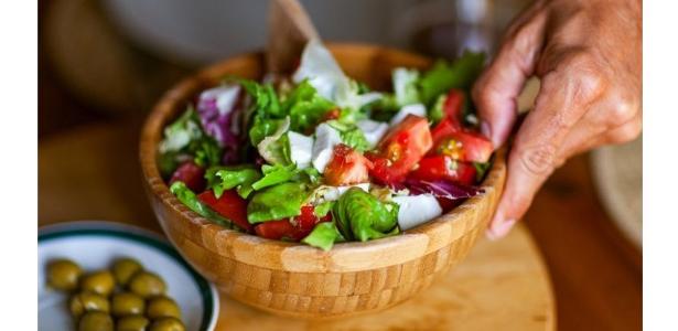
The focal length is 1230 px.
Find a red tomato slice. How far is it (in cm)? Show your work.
Position in the image: (291, 225)
Endpoints: (257, 234), (331, 215)
Size in pixels = √((331 - 257)² + (234 - 215)²) = 76 px
Physical size ≈ 3.9 cm
Distance from the camera = focal length · physical size / size in pixels = 1230 · 3.9 / 76 = 63.1 cm
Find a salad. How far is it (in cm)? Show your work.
Position in the image: (330, 150)
Endpoints: (161, 167), (488, 140)
Size in pixels = √((488 - 161)² + (167 - 140)²) = 328 px
Physical size ≈ 18.0 cm
Distance from the camera = focal length · physical size / size in pixels = 1230 · 18.0 / 328 = 67.5 cm
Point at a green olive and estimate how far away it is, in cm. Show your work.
Position in the image: (87, 303)
Endpoints: (68, 305), (107, 302)
Size in pixels = √((107 - 68)² + (305 - 302)²) = 39 px
Physical size ≈ 2.2 cm
Distance from the camera = focal length · physical size / size in pixels = 1230 · 2.2 / 39 = 69.4 cm
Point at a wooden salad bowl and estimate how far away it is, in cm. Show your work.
Position in the image: (302, 263)
Endpoints: (147, 180), (464, 256)
Size in pixels = √((464 - 147)² + (256 - 180)²) = 326 px
Physical size ≈ 16.8 cm
Distance from the camera = focal length · physical size / size in pixels = 1230 · 16.8 / 326 = 63.4 cm
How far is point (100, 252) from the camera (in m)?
0.74
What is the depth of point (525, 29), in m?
0.72
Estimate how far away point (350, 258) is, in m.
0.60
